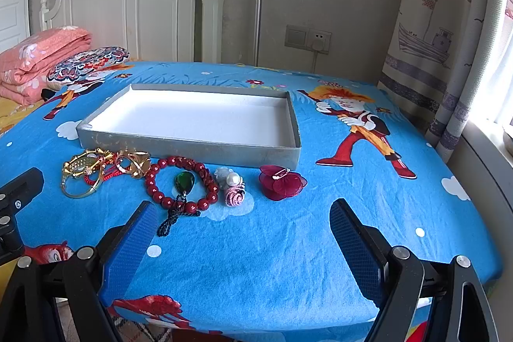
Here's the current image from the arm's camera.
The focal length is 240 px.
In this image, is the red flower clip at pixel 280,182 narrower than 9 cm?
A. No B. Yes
B
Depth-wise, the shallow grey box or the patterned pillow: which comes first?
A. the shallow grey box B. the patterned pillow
A
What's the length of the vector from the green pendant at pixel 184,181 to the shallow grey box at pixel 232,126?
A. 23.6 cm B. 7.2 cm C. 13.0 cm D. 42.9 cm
C
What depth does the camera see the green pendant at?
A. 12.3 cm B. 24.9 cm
B
